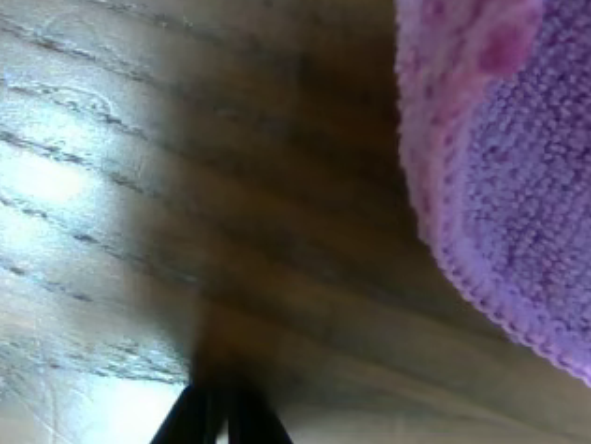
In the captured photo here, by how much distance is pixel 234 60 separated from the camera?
0.075 metres

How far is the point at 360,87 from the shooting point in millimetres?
77

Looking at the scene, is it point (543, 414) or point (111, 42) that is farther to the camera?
point (543, 414)

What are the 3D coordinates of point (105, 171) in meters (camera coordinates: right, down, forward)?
(-0.026, -0.007, 0.080)

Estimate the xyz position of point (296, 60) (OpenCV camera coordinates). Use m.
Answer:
(0.000, -0.020, 0.075)

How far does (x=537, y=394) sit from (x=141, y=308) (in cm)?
6.0

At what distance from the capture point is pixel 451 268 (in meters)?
0.093

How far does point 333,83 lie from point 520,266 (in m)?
0.041

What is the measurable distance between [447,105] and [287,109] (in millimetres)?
21

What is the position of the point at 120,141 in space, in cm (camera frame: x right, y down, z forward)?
(-2.3, -1.1, 7.8)

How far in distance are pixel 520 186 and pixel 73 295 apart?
0.066 m

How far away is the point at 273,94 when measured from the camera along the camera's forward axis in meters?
0.076

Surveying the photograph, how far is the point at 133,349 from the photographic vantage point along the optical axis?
0.091m

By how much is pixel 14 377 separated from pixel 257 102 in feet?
0.193

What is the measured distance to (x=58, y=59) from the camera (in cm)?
7.3

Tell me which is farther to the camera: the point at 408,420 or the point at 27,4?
the point at 408,420

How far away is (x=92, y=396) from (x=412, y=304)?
5.2 cm

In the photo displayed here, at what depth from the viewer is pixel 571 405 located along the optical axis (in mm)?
97

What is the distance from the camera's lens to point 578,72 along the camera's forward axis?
8.3 cm

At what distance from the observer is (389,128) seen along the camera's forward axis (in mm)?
79

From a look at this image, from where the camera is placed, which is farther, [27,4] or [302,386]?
[302,386]
